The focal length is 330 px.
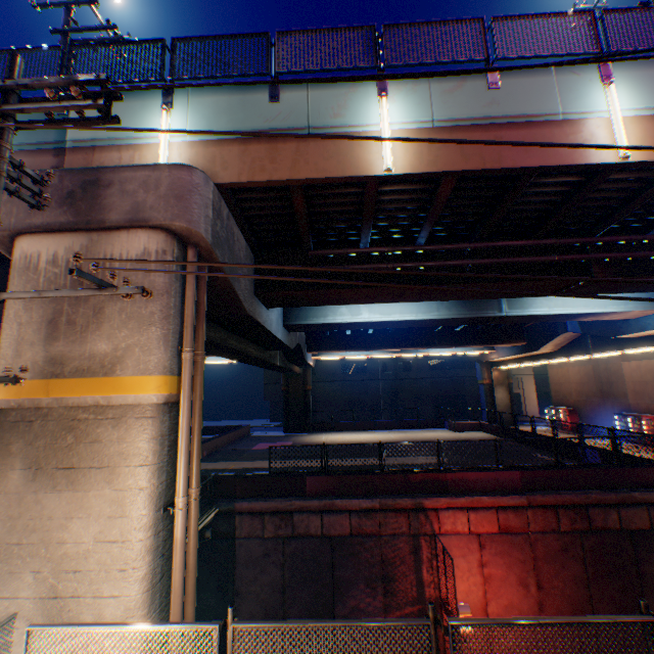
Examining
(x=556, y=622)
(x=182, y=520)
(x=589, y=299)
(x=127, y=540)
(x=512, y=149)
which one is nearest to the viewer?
(x=556, y=622)

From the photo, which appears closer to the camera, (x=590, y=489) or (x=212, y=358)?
(x=590, y=489)

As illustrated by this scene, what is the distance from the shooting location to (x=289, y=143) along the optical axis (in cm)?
740

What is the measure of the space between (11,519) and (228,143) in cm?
826

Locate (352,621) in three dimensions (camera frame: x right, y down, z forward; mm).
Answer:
(272, 3199, 3549)

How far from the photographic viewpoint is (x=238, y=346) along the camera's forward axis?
13.2 meters

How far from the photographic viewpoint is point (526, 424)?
35.4 metres

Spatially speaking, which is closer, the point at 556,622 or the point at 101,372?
the point at 556,622

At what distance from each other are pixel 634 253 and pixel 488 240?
4.13 meters

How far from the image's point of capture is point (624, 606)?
1270cm

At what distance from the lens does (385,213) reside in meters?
9.14

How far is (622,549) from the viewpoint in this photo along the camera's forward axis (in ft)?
42.9

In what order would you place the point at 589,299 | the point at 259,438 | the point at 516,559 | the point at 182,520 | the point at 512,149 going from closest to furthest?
the point at 182,520, the point at 512,149, the point at 516,559, the point at 589,299, the point at 259,438

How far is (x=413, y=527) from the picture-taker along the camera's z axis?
13430mm

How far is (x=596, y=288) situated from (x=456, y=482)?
9178mm

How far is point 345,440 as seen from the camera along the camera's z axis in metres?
28.6

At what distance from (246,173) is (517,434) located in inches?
1058

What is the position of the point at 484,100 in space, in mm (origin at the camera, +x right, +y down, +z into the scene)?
(3565, -5110, 7383)

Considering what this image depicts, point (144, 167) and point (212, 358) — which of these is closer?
point (144, 167)

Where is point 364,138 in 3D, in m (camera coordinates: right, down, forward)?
(0.38, -1.94, 3.37)

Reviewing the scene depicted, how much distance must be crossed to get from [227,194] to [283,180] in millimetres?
1458

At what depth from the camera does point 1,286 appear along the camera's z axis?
423 inches

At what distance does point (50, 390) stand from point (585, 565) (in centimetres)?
1876
